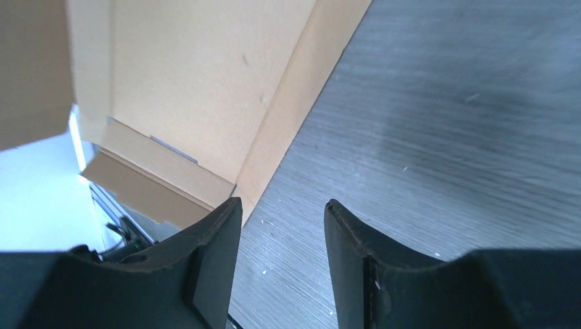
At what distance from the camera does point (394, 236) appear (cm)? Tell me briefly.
About 18.0 cm.
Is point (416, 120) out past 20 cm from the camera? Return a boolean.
false
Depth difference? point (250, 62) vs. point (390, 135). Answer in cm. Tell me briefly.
I'd say 4.9 cm.
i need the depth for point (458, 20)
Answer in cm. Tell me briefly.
The depth is 12.7 cm.
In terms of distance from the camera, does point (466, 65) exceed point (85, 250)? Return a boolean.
false
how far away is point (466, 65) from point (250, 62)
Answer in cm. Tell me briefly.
I get 13.8 cm.
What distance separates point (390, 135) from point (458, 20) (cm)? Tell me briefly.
approx 6.1 cm
